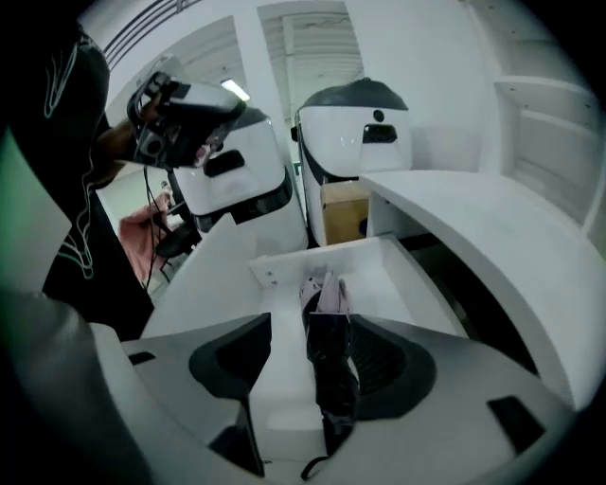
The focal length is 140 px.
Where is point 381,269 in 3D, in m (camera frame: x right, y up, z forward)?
(0.176, -0.060, 0.303)

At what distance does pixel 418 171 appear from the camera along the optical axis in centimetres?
23.0

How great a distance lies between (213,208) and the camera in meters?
0.573

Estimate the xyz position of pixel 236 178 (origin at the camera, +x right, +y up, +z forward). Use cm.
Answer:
(-29.3, 27.8, 54.6)

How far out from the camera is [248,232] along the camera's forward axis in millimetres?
672

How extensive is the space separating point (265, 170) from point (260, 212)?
0.629 feet

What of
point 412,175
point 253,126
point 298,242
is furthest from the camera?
point 298,242

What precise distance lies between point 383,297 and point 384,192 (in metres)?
0.198

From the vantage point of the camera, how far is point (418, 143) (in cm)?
61.1

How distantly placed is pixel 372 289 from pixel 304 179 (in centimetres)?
72.2

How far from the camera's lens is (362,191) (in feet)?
1.291

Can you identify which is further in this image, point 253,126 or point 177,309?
point 253,126

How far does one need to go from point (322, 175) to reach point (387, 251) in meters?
0.515

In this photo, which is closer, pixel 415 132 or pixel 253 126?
pixel 253 126

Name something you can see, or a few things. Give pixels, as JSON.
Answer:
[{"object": "umbrella", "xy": [326, 332]}]

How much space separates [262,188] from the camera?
0.602 meters

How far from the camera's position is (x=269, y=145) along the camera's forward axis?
21.72 inches

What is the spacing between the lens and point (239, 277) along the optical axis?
25.0 cm
